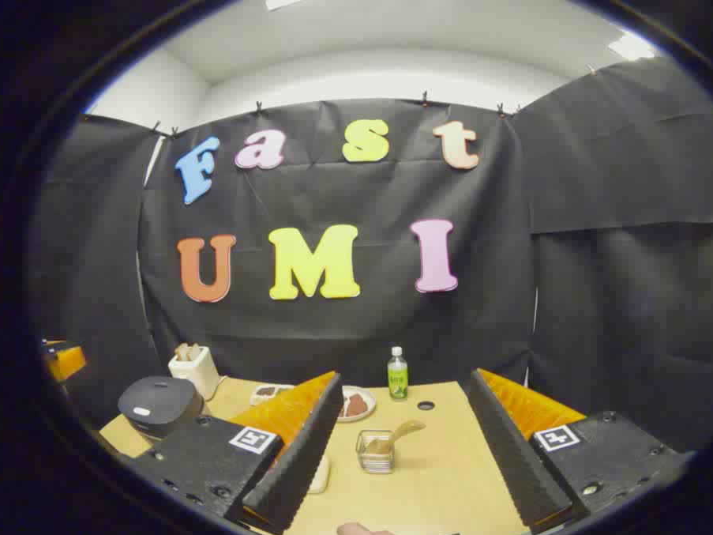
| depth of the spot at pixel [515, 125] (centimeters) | 91.2 |
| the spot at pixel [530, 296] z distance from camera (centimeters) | 90.1 |
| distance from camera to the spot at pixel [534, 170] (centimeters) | 84.8 |
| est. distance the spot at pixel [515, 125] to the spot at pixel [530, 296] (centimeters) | 97.4 |
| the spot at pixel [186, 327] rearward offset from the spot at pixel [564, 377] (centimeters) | 25.0 |
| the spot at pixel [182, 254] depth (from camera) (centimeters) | 94.9 |
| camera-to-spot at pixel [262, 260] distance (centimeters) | 96.5 |
